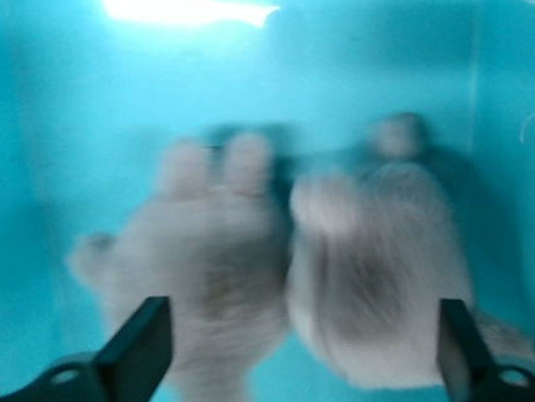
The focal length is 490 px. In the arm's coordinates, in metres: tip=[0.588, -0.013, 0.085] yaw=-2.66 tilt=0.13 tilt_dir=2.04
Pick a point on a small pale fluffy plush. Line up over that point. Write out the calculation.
Small pale fluffy plush: at (202, 246)
Where the gripper would land: (308, 296)
Gap right in the picture ≈ -0.042 m
Gap up in the picture ≈ 0.016 m
Picture right, in the arm's axes = (cos(yaw), sin(yaw)) = (cos(-2.66), sin(-2.66)) = (-0.886, -0.463)
Picture up, in the arm's axes = (-sin(yaw), cos(yaw)) = (0.463, -0.886)
Move = gap right · picture right + gap up · picture up = -0.042 · (-0.886, -0.463) + 0.016 · (0.463, -0.886) = (0.045, 0.005) m
Goal = tip + move = (0.588, -0.013) + (0.045, 0.005) = (0.633, -0.008) m
Distance to move = √(0.045² + 0.005²) = 0.045 m
Lined up to begin with (within 0.02 m)? 0.045 ≥ 0.02, so no
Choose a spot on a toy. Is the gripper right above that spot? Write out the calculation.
Toy: at (378, 256)
Where the gripper would land: (308, 296)
Gap right in the picture ≈ 0.026 m
Gap up in the picture ≈ 0.017 m
Picture right, in the arm's axes = (cos(yaw), sin(yaw)) = (cos(-2.66), sin(-2.66)) = (-0.886, -0.463)
Picture up, in the arm's axes = (-sin(yaw), cos(yaw)) = (0.463, -0.886)
Move = gap right · picture right + gap up · picture up = 0.026 · (-0.886, -0.463) + 0.017 · (0.463, -0.886) = (-0.015, -0.027) m
Goal = tip + move = (0.588, -0.013) + (-0.015, -0.027) = (0.573, -0.040) m
Distance to move = √((-0.015)² + (-0.027)²) = 0.031 m
Lined up (within 0.02 m)? 0.031 ≥ 0.02, so no
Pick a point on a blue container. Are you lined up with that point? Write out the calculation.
Blue container: at (121, 8)
Where the gripper would land: (308, 296)
Gap right in the picture ≈ -0.087 m
Gap up in the picture ≈ 0.110 m
Picture right, in the arm's axes = (cos(yaw), sin(yaw)) = (cos(-2.66), sin(-2.66)) = (-0.886, -0.463)
Picture up, in the arm's axes = (-sin(yaw), cos(yaw)) = (0.463, -0.886)
Move = gap right · picture right + gap up · picture up = -0.087 · (-0.886, -0.463) + 0.110 · (0.463, -0.886) = (0.128, -0.057) m
Goal = tip + move = (0.588, -0.013) + (0.128, -0.057) = (0.716, -0.070) m
Distance to move = √(0.128² + (-0.057)²) = 0.140 m
Lined up (within 0.02 m)? 0.140 ≥ 0.02, so no
